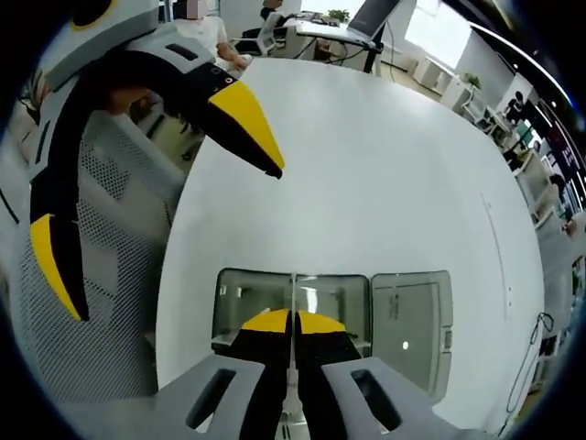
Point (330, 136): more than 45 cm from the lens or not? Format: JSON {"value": false}
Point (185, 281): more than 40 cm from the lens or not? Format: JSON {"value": false}
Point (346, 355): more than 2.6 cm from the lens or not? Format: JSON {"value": true}
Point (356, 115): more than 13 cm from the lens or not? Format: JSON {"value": true}
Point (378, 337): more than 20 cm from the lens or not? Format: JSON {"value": false}
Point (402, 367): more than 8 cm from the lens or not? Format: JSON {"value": true}
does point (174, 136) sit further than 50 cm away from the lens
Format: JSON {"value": true}
